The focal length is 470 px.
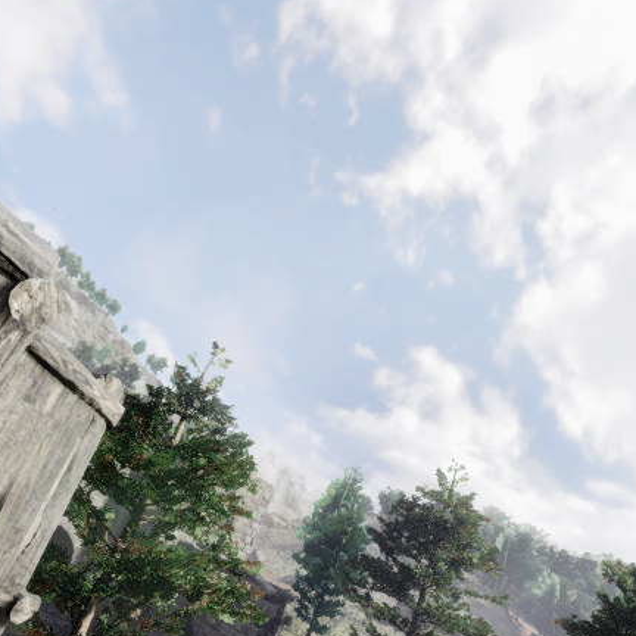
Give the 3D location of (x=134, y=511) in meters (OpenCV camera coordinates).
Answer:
(-3.82, 4.05, 9.32)

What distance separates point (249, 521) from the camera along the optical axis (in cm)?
2478

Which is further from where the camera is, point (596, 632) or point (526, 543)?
point (526, 543)

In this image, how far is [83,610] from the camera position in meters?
7.80

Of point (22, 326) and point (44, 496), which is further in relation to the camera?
point (44, 496)

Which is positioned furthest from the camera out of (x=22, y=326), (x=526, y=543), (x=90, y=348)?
(x=526, y=543)

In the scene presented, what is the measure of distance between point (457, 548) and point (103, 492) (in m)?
14.9

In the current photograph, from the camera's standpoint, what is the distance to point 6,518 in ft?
17.6

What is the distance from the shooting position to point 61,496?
19.5 feet

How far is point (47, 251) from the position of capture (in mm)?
4012

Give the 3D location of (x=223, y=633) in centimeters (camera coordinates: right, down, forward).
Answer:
(-367, 1216, 1707)

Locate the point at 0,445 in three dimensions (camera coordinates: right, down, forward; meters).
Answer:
(-3.88, 1.57, 5.46)

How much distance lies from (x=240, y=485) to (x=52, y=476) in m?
5.14

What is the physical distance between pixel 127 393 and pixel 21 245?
7.49 metres

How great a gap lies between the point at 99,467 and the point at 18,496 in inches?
138

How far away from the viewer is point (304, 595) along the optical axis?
24.4m

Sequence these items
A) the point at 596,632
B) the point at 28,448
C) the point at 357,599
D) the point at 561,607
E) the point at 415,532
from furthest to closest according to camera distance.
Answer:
the point at 561,607, the point at 415,532, the point at 357,599, the point at 596,632, the point at 28,448

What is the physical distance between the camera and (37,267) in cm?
386

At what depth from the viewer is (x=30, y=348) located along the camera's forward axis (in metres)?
5.89

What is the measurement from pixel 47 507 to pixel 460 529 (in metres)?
16.0

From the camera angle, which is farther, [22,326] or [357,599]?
[357,599]

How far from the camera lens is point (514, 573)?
73792 mm

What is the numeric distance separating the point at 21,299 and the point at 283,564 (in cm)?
6633
